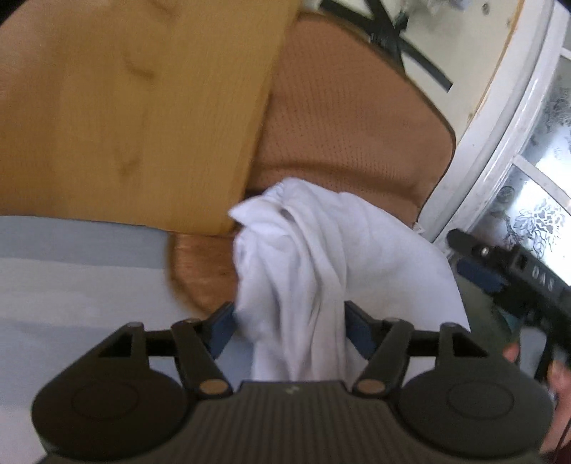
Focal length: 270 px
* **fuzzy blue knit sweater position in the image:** not in the image
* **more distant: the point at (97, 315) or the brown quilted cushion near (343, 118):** the brown quilted cushion near (343, 118)
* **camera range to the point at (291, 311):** 0.138 m
